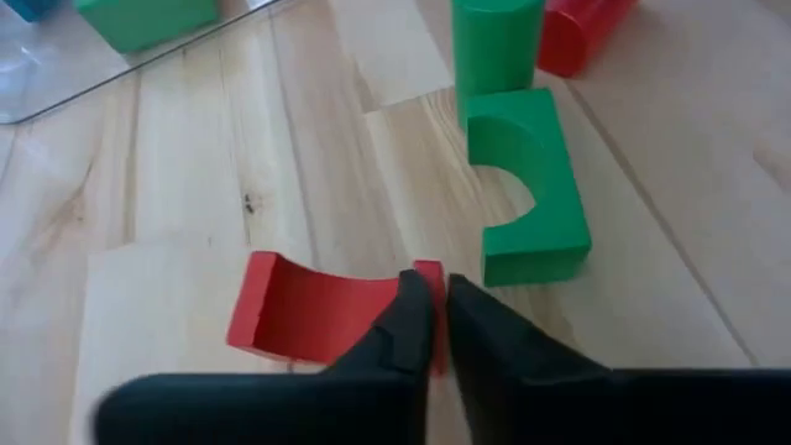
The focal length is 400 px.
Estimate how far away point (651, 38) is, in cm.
15.4
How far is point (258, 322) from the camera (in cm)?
9.6
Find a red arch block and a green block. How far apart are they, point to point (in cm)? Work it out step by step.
Red arch block: pixel (305, 310), depth ≈ 10.5 cm
Green block: pixel (537, 247), depth ≈ 9.9 cm
Gap in the image plane ≈ 6.1 cm
Depth gap = 10.5 - 9.9 = 0.6 cm
Distance = sqrt(gap in the image plane^2 + depth gap^2) = sqrt(6.1^2 + 0.6^2) = 6.1 cm
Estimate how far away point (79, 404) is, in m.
0.125
